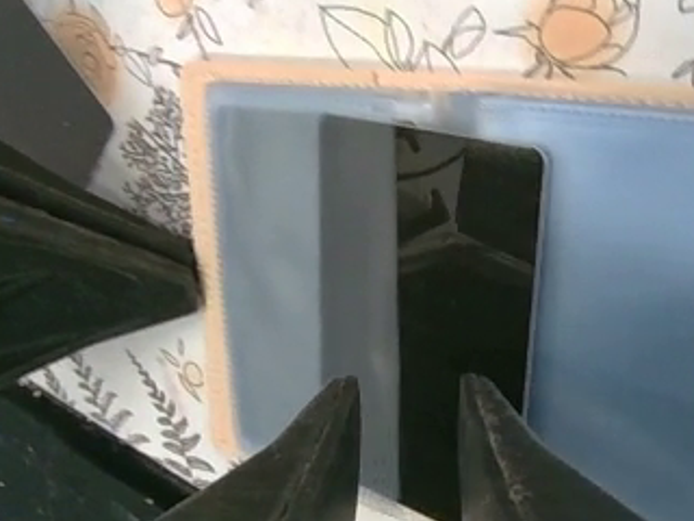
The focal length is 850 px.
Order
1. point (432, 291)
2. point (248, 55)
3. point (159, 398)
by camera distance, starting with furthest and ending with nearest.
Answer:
point (159, 398) → point (248, 55) → point (432, 291)

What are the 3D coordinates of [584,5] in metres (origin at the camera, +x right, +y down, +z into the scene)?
(0.042, -0.045, 0.149)

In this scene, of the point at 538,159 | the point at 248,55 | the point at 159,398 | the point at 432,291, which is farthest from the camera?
the point at 159,398

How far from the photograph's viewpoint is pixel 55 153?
0.26 metres

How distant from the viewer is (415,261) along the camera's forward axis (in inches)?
6.92

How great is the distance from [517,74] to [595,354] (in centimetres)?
5.5

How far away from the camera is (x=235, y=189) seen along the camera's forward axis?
203 mm

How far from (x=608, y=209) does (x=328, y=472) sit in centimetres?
7.4

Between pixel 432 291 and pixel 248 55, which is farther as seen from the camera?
pixel 248 55

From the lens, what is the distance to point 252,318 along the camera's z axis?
0.21 m

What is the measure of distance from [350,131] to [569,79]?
47 mm

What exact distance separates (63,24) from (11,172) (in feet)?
0.18

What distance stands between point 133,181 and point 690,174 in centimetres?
15.3

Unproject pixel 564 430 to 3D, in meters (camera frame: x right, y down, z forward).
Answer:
(0.042, 0.033, 0.161)

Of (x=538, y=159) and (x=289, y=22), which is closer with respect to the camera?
(x=538, y=159)

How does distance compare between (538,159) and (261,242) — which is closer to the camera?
(538,159)

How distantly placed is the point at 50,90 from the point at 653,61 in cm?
17.2

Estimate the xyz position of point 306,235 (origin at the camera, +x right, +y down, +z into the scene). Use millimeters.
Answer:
(-9, -6, 193)

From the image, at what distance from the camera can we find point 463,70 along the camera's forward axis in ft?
0.55

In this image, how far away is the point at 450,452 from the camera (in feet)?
0.59

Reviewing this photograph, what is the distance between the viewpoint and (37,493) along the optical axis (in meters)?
0.33

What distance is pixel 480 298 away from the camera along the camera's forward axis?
16.7 centimetres

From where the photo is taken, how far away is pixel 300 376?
205mm
